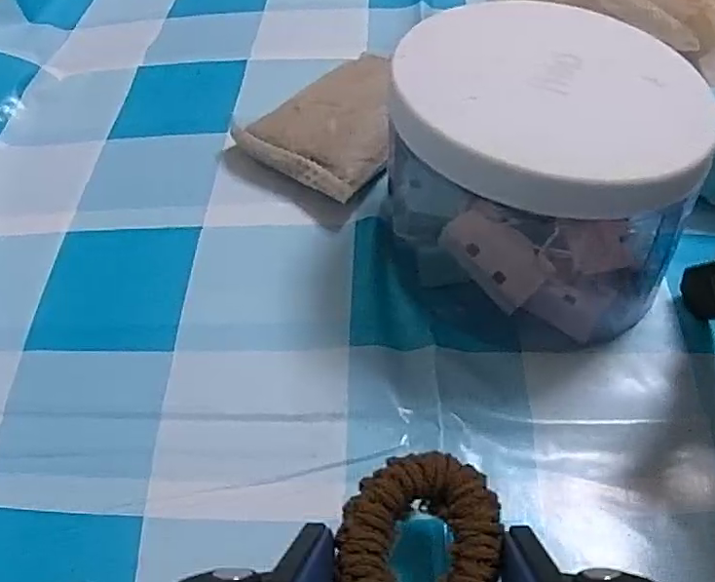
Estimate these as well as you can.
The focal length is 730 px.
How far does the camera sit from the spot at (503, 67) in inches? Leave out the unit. 7.9
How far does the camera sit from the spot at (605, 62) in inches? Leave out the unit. 8.0
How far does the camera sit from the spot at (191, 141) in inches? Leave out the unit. 11.6
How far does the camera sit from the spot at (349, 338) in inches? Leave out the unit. 8.9
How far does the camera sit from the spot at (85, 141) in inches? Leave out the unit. 11.8
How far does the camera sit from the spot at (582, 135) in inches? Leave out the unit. 7.1
